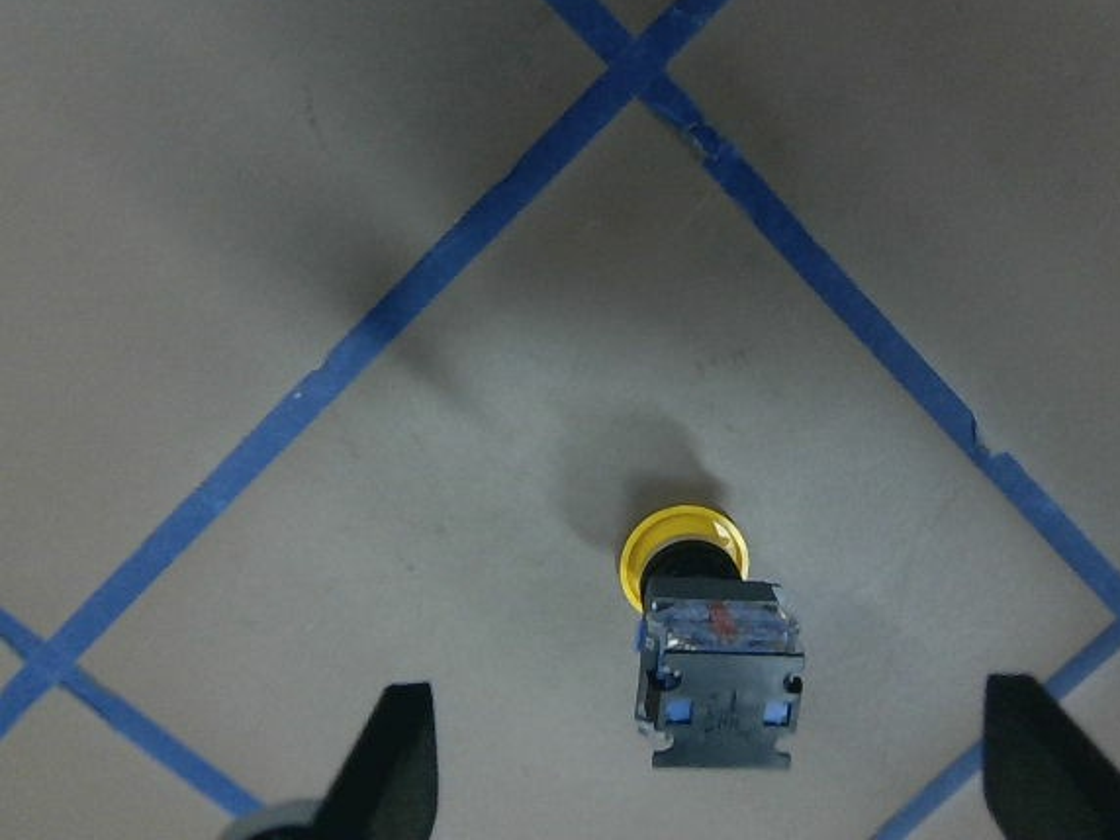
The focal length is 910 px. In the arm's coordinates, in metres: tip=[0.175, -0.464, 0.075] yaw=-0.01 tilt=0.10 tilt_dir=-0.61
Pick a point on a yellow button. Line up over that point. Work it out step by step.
Yellow button: pixel (674, 521)
Spot straight below the gripper: (664, 566)
Gap right in the image ≈ 0.006 m
Gap up in the image ≈ 0.000 m
Image right, in the arm's axes = (cos(yaw), sin(yaw)) = (cos(-0.01), sin(-0.01)) = (1.000, -0.010)
Image up, in the arm's axes = (-sin(yaw), cos(yaw)) = (0.010, 1.000)
Move = gap right × image right + gap up × image up = 0.006 × (1.000, -0.010) + 0.000 × (0.010, 1.000) = (0.006, 0.000) m
New position = tip + move = (0.175, -0.464) + (0.006, 0.000) = (0.181, -0.464) m
Length of the move = √(0.006² + 0.000²) = 0.006 m
Already lined up (within 0.02 m)? 0.006 < 0.02, so yes
